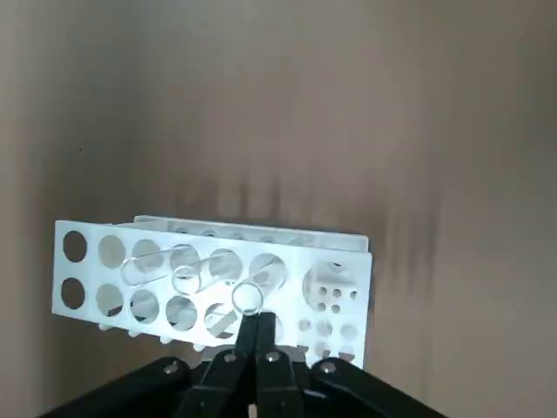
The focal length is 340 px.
> Quick question, how long is the test tube at (267,272)? No need to be exact.
4 cm
> Would the test tube at (267,272) go between two walls 4 cm apart? Reply YES or NO.
YES
> Depth reading at the white perforated rack at (200,313)? No need to be exact.
21 cm
